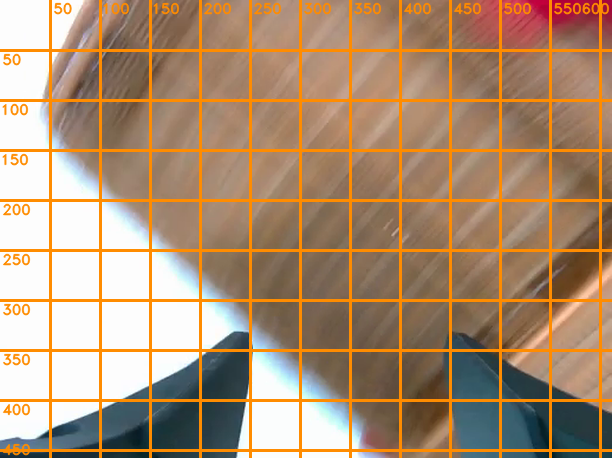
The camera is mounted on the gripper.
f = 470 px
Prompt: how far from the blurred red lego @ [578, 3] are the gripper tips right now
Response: 20.4 centimetres

